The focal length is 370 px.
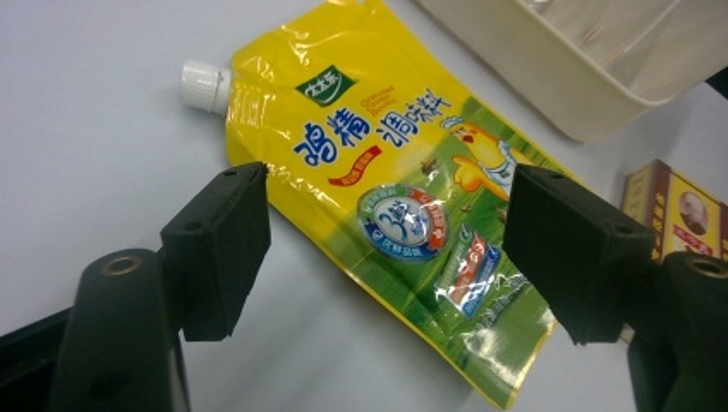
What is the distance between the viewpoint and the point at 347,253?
0.15 meters

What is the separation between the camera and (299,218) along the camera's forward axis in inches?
6.28

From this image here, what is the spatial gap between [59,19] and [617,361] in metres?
0.33

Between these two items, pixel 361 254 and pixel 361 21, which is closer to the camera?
pixel 361 254

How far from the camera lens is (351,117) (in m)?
0.19

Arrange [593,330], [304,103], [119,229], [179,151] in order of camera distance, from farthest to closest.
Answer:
[304,103] > [179,151] > [119,229] > [593,330]

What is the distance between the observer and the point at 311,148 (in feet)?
0.57

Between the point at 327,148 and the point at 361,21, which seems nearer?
the point at 327,148

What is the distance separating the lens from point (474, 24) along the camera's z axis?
9.63 inches

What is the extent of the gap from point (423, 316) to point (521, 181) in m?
0.07

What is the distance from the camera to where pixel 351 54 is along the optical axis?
216 mm

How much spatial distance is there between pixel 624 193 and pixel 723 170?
0.437ft

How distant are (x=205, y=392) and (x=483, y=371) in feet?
0.34

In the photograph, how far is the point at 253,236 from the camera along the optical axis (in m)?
0.09

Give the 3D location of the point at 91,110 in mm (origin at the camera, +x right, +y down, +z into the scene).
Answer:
(-120, -42, 164)

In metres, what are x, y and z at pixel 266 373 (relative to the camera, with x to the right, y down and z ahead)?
(-0.036, 0.063, 0.138)

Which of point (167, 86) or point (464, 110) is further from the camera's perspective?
point (464, 110)

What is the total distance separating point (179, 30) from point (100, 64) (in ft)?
0.15

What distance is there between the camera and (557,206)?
0.09 meters

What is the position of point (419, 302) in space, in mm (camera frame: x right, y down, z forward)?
(23, 39, 148)

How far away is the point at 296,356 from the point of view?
14.4 centimetres

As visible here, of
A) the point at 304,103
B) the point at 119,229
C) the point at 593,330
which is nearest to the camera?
the point at 593,330

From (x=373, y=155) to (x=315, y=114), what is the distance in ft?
0.12
